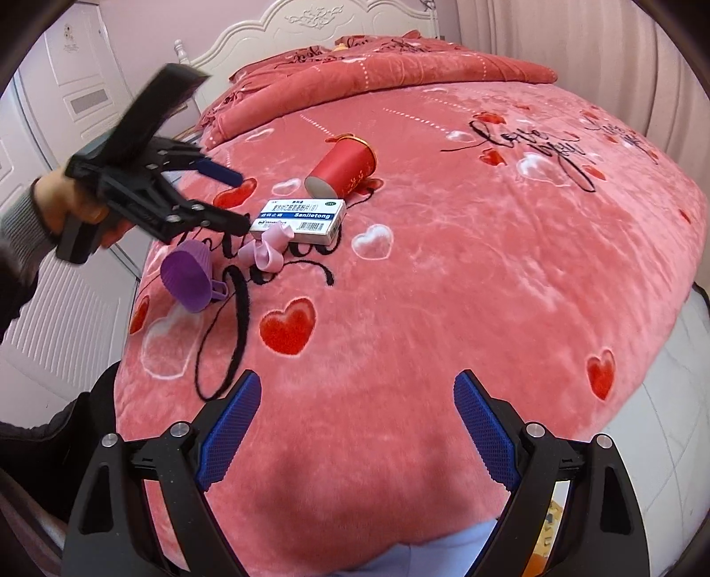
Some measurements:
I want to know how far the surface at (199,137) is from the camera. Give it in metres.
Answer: 1.21 m
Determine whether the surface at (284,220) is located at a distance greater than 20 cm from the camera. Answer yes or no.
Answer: Yes
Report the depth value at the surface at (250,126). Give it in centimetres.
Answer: 67 cm
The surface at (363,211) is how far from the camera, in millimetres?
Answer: 315 mm
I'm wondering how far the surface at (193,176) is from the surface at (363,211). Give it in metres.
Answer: 0.51 m
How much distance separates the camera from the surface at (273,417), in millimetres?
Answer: 191 mm
